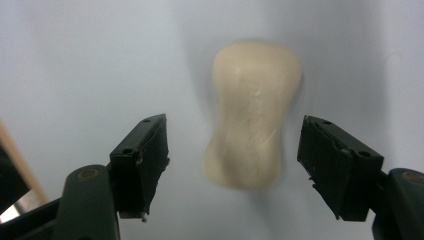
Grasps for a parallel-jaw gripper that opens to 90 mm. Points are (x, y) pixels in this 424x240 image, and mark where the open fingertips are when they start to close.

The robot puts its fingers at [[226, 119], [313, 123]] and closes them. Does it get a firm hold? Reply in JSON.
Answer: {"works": false, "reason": "finger_hits_object"}

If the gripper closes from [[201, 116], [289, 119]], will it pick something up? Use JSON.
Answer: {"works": true}

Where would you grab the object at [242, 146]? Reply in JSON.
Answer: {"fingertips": [[199, 111], [291, 121]]}

